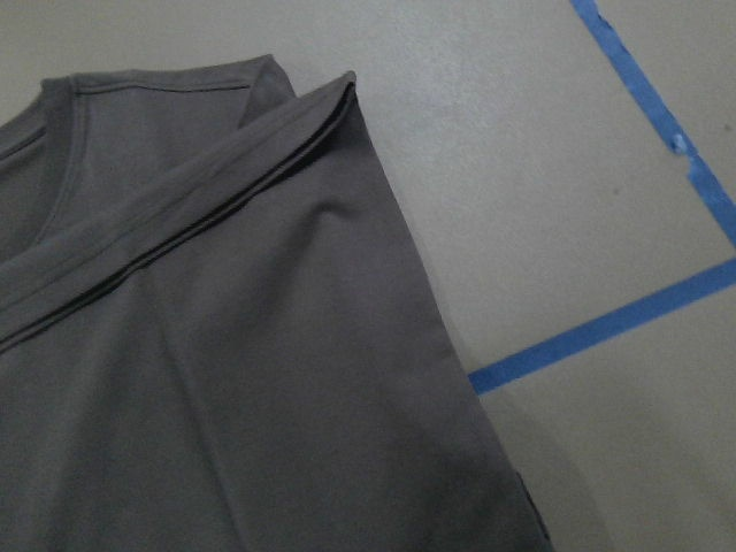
Would you say the surface at [93, 119] sits under 7 in away from the camera? No.
Would you say the surface at [12, 358] sits under 26 in away from the camera? Yes.
Would you say the surface at [282, 186] sits under 6.2 in away from the camera? No.
Would you say the surface at [567, 386] sits under 7 in away from the camera? No.
Would you say the surface at [538, 528] sits under 3 in away from the camera? No.
Would you say the surface at [15, 398] sits under 7.8 in away from the camera? No.
